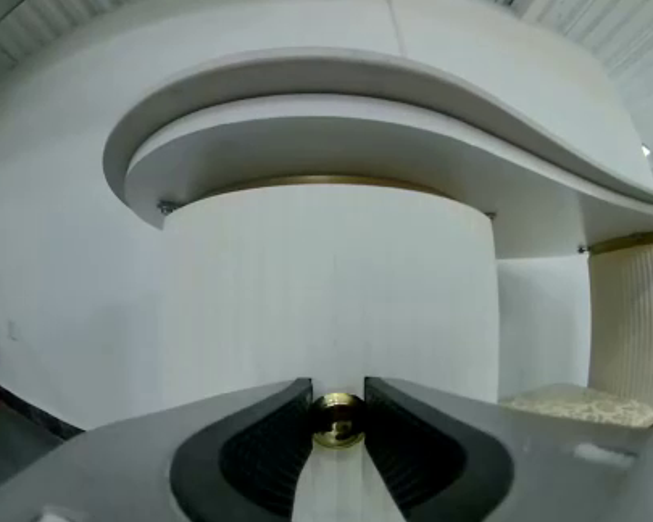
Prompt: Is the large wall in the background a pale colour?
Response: Yes, it's whitish.

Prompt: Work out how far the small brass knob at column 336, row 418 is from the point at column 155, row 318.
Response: 75.4 centimetres

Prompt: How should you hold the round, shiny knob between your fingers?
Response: Grip it firmly from both sides, without crushing it.

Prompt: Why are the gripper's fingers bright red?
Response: They aren't red; they're black.

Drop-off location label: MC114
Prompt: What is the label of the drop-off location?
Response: MC114

